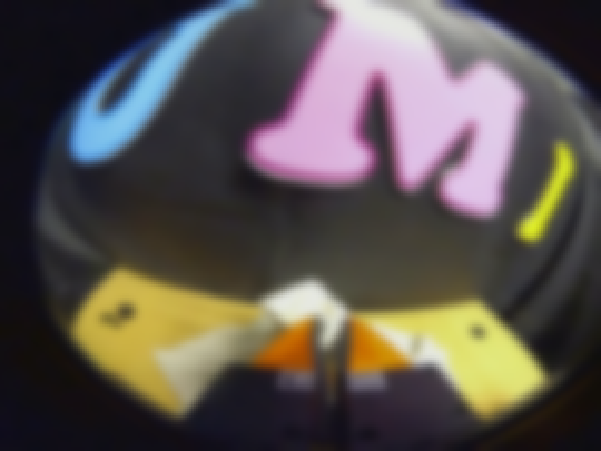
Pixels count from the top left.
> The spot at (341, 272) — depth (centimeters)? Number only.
28.4
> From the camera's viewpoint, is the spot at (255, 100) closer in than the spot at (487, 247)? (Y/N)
Y.
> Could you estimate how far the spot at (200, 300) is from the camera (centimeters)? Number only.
37.7
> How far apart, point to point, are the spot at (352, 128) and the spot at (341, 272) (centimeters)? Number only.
22.0
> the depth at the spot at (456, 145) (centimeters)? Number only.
15.1
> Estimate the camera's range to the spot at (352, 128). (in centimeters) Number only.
15.8
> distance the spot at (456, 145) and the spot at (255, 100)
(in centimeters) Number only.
21.1
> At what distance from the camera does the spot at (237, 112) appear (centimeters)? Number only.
15.5
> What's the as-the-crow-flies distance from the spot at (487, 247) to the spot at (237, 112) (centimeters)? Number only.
43.8
